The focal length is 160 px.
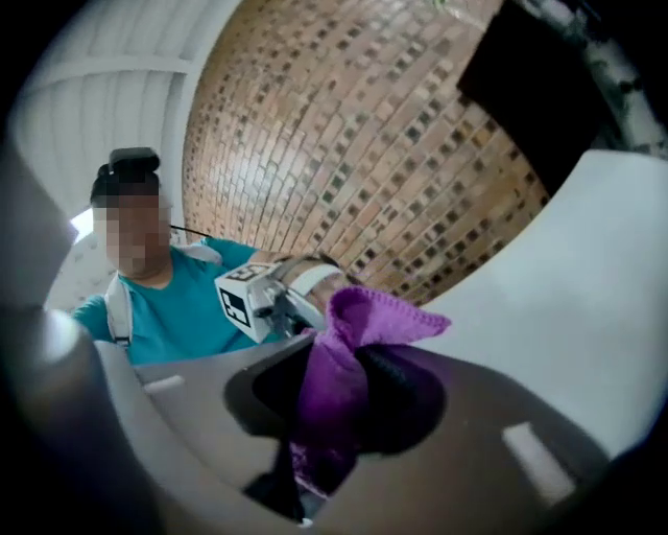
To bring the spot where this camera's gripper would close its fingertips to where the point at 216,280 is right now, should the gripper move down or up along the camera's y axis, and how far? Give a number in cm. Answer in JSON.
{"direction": "up", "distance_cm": 2.8}

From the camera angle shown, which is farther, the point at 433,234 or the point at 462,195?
the point at 433,234

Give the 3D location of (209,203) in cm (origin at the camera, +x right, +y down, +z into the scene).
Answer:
(-92.7, -42.0, 93.1)

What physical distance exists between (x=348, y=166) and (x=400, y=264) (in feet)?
1.49

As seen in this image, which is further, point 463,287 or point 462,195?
point 462,195

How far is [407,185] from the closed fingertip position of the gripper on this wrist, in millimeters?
564

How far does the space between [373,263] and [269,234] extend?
590 millimetres

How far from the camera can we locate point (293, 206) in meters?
0.71

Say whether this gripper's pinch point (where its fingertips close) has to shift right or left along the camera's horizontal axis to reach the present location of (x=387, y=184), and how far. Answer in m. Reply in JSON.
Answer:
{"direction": "right", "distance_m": 0.192}

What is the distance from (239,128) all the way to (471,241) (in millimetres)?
1171

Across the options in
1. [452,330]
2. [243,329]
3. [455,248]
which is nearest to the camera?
[243,329]

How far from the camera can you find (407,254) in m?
0.62

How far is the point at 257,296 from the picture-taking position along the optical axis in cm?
15.3

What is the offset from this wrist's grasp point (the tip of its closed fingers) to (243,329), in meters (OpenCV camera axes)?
(-0.118, 0.040, 0.078)

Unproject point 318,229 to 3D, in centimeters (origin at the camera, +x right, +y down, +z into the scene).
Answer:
(-8.1, -14.6, 72.2)

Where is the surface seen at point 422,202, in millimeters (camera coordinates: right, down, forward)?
(307, -209, 504)

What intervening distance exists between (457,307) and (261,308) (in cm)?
32.2

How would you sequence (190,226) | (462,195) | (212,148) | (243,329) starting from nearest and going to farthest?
(243,329) → (462,195) → (212,148) → (190,226)

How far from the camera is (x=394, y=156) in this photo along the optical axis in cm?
46.4

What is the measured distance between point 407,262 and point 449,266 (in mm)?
179

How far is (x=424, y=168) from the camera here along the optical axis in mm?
447

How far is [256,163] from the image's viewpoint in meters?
0.65

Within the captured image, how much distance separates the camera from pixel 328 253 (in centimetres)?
77.1

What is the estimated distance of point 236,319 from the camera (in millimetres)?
182

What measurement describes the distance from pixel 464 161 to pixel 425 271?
0.45 meters

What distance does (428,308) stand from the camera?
0.32m

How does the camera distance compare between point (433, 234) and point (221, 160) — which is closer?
point (433, 234)
